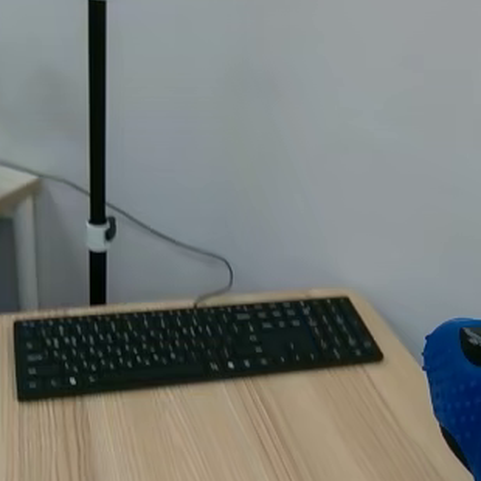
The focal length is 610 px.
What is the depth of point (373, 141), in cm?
73.6
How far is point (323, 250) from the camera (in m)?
0.836
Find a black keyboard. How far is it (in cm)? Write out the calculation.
Position in the image: (196, 345)
Endpoints: (14, 361), (365, 326)
Apparent size = sqrt((365 - 14)^2 + (361 - 326)^2) = 353 px
Actual size ≈ 40.7 cm
Distance from the camera = focal length * actual size / apparent size = 610 * 40.7 / 353 = 70.3 cm
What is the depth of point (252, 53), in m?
0.737
